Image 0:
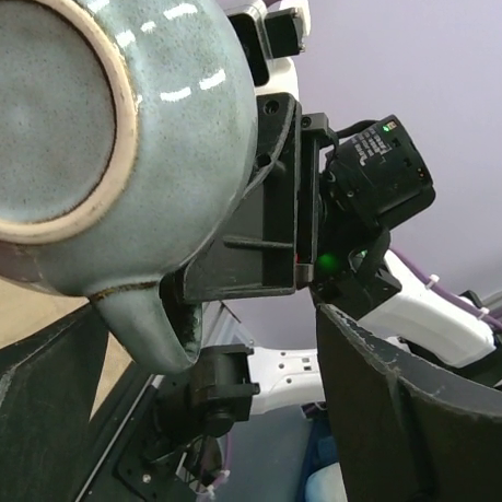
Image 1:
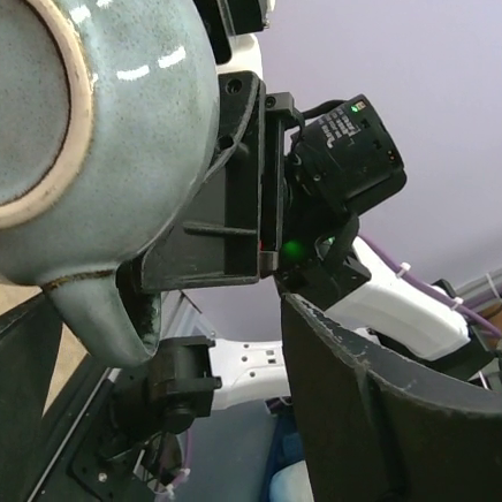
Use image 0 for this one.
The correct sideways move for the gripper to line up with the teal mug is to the left.
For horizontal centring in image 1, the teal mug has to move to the right.
